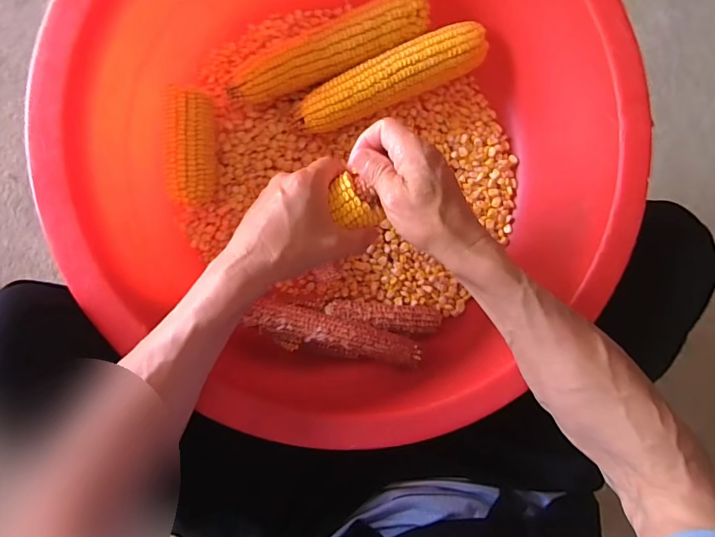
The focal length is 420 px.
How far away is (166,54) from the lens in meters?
0.43

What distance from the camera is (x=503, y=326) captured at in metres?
0.34

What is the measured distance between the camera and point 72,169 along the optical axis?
13.67 inches

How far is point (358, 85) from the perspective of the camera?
430mm

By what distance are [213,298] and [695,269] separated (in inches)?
19.14

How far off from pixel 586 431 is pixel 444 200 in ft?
0.71

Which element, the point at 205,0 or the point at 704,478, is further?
the point at 205,0

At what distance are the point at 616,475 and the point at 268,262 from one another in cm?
32.1

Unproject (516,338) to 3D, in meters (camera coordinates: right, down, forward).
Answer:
(0.128, 0.057, 0.339)

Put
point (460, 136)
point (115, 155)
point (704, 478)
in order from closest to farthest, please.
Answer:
point (704, 478) → point (115, 155) → point (460, 136)

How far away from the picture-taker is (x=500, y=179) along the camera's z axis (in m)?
0.50

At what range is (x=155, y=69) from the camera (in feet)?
1.42

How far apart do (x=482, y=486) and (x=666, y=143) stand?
0.93 meters

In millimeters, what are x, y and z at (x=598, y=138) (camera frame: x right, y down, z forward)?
(229, -123, 398)

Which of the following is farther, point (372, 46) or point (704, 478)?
point (372, 46)

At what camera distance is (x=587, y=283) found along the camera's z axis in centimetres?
37.7

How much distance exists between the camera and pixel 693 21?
88.3 cm

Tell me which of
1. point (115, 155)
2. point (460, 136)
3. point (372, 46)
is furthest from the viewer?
point (460, 136)

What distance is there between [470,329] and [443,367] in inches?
2.73

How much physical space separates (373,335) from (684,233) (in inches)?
14.08

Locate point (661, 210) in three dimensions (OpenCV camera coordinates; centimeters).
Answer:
(34.4, -6.5, 47.4)

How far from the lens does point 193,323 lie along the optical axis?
303 mm

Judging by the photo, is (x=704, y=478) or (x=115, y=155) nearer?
(x=704, y=478)
